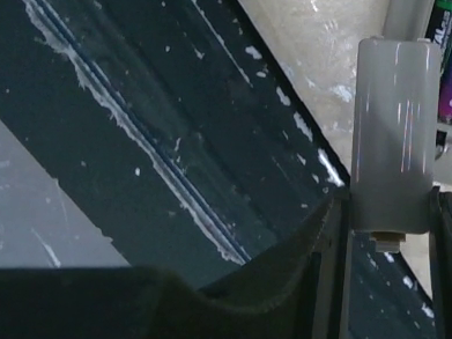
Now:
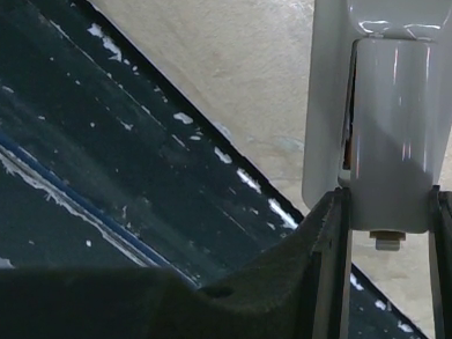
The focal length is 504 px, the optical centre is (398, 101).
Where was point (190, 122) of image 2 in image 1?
[259, 57]
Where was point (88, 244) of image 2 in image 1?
[137, 173]
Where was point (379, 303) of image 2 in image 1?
[407, 280]
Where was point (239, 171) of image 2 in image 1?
[296, 116]
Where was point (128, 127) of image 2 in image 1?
[200, 56]
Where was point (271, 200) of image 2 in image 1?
[320, 151]
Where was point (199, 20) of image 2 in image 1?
out of view
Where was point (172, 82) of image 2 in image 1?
[249, 15]
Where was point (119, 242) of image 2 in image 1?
[167, 174]
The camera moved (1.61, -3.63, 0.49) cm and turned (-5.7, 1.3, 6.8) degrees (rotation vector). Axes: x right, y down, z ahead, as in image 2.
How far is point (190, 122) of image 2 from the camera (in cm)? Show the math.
Match in image 1: (259, 57)
Lens distortion: small
Corrected for the turn = (259, 57) rotated by (5.7, -1.3, -6.8) degrees = (238, 23)
Parallax in y = 23 − 122 = -99 px
Pixels from centre = 23 − 101 = -78 px
Depth = (focal length × move down − pixels from centre × move ahead) / parallax = (504 × (-3.63) − (-78) × 0.49) / (-99) = (-1829.52 − (-38.22)) / (-99) = -1791.3 / (-99) = 18.1 cm
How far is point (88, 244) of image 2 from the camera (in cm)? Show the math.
Match in image 1: (137, 173)
Lens distortion: too large to triangulate
Estimated depth ≈ 20.4 cm
